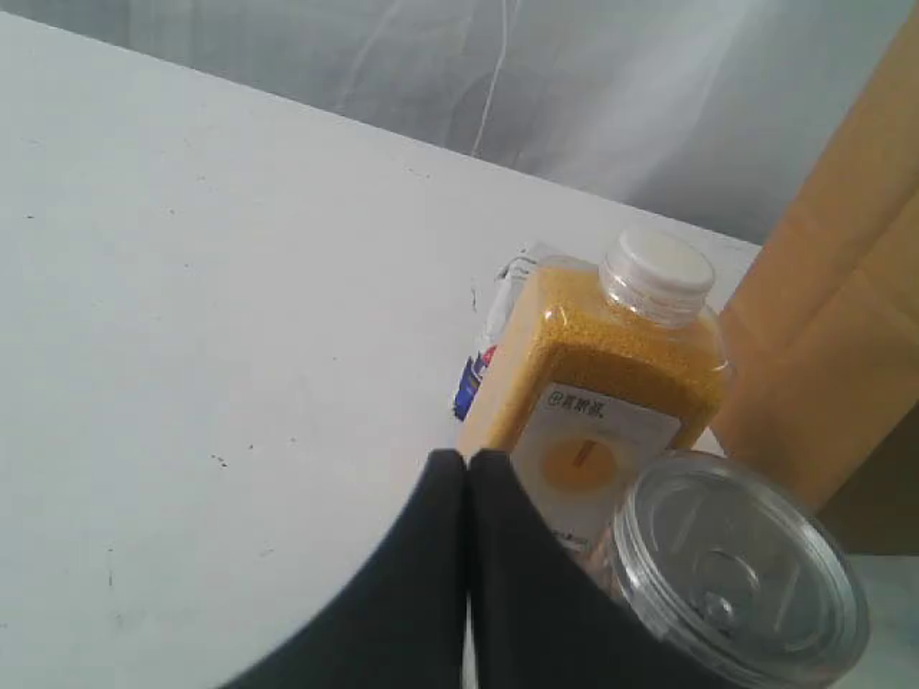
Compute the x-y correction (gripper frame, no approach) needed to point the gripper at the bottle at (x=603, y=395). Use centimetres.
It's 5.3 cm to the right and 5.0 cm down.
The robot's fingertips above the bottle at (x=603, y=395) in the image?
No.
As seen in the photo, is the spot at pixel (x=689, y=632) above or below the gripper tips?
In the photo, the spot at pixel (x=689, y=632) is below the gripper tips.
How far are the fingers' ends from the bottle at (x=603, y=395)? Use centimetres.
Close to 15.5 cm.
